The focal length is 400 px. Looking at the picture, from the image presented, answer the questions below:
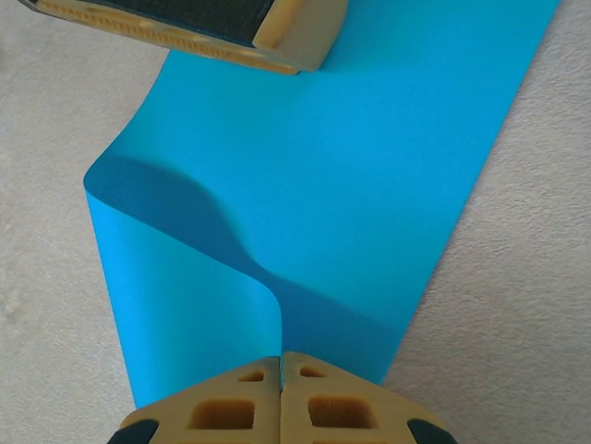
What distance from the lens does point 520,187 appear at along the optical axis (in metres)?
0.089

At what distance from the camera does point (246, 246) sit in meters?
0.105

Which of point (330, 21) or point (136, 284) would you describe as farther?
point (136, 284)

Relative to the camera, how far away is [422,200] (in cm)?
9.3

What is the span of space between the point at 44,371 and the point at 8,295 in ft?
0.101

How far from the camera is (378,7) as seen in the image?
0.102 metres

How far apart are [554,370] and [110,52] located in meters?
0.154

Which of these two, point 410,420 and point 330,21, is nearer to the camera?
point 410,420

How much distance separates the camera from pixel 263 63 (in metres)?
0.095

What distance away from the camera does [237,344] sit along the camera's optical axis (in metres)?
0.102

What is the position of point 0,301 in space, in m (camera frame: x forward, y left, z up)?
(0.135, 0.103, -0.028)

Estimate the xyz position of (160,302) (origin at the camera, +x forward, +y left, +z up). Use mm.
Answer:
(109, 37, -22)

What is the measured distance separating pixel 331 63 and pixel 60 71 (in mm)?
102

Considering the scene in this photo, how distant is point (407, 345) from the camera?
0.092 meters

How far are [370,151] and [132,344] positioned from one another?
0.084m

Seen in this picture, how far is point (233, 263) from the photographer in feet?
0.346

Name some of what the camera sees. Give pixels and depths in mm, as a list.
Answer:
- sheet [365, 160]: 98 mm

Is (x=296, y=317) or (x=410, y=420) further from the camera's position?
(x=296, y=317)
